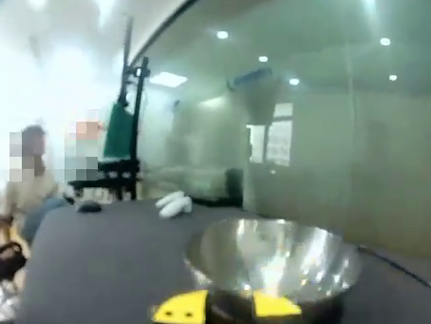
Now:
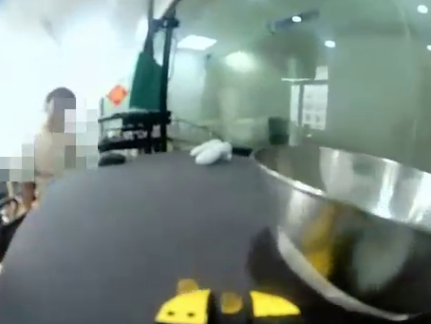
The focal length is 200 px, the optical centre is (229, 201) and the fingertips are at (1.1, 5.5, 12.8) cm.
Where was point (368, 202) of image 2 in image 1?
[271, 262]
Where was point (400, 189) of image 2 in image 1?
[294, 251]
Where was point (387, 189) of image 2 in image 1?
[285, 252]
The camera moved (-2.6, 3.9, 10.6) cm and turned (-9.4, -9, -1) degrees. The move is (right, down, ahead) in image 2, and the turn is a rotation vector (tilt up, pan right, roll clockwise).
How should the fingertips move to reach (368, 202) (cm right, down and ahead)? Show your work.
In image 1: (271, 262)
Lens distortion: too large to triangulate
Estimated depth ≈ 16.1 cm
Right of the camera ≈ 13.6 cm
Down from the camera ≈ 0.2 cm
Offset = (right, down, depth) - fingertips = (13.6, 0.2, 16.1) - (1.1, 5.5, 12.8) = (12.5, -5.3, 3.3) cm
Between the fingers? no
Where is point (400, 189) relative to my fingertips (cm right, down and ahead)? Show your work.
In image 1: (294, 251)
Lens distortion: too large to triangulate
Estimated depth ≈ 14.6 cm
Right of the camera ≈ 17.1 cm
Down from the camera ≈ -1.2 cm
Offset = (right, down, depth) - fingertips = (17.1, -1.2, 14.6) - (1.1, 5.5, 12.8) = (16.0, -6.7, 1.8) cm
Between the fingers? no
